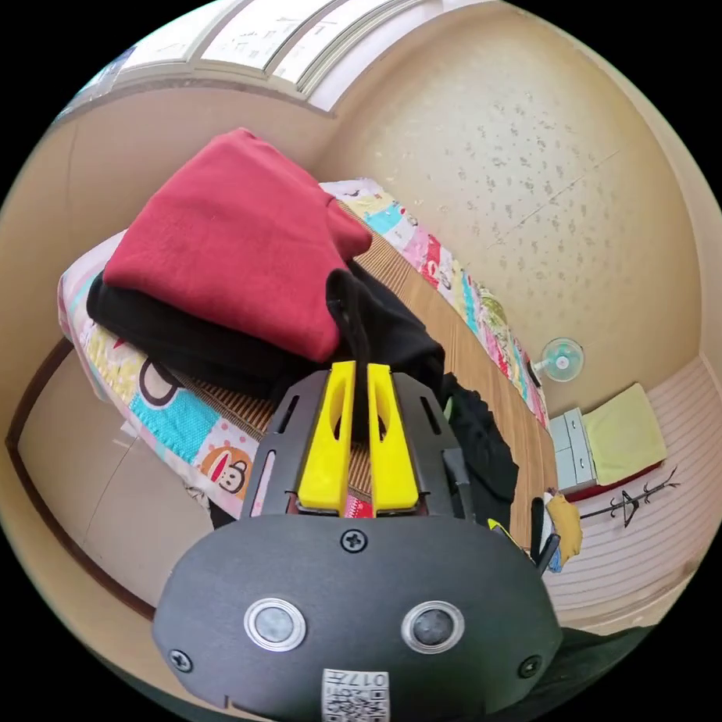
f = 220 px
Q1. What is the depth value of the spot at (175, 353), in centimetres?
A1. 18.5 centimetres

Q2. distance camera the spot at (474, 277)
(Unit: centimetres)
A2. 146.9 centimetres

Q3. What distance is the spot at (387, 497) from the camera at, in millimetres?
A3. 61 millimetres

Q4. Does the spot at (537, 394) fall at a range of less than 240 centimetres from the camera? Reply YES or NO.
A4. YES

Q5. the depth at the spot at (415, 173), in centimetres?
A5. 114.2 centimetres

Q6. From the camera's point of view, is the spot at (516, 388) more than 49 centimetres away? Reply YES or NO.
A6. YES

